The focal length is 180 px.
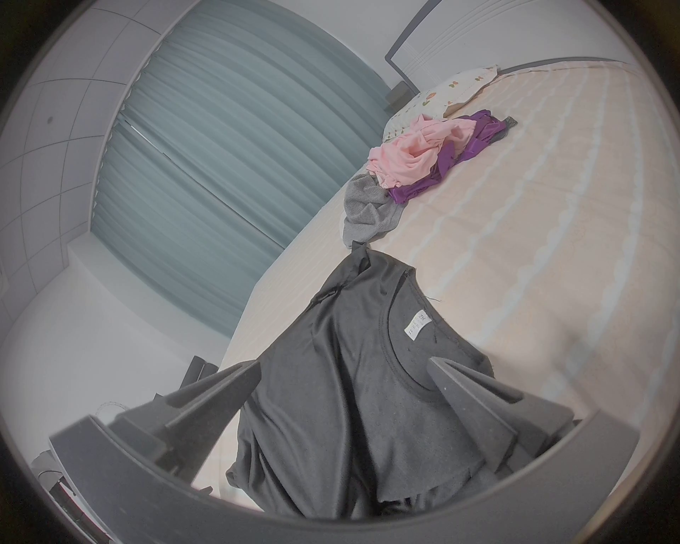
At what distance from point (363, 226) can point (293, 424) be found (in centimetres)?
38.5

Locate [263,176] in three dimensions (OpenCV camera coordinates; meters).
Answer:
(-0.634, -0.806, 1.367)

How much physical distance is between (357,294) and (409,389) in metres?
0.177

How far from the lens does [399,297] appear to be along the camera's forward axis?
0.236 metres

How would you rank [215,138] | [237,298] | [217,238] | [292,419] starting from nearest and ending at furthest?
[292,419] < [215,138] < [217,238] < [237,298]

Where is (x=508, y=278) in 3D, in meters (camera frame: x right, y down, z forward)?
(0.162, 0.005, 0.137)

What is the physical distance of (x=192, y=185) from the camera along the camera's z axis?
129.0 cm

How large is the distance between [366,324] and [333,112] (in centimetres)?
162.2

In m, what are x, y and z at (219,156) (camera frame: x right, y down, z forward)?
(-1.010, -0.982, 1.218)

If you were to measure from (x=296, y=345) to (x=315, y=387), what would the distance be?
13.0cm

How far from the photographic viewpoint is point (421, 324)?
0.187 meters

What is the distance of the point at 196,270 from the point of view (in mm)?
1717

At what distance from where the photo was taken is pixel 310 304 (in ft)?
1.314

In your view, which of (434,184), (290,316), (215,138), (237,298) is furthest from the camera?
(237,298)

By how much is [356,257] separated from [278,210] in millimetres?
1445

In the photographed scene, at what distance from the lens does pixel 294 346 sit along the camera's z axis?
1.184 feet

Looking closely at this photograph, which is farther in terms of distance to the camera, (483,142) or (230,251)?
(230,251)

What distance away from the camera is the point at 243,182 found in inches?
53.88

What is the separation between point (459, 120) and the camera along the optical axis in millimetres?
273

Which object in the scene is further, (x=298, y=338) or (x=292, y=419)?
(x=298, y=338)

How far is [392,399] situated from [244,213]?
69.09 inches

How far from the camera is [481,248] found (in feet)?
0.584

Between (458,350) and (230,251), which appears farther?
(230,251)
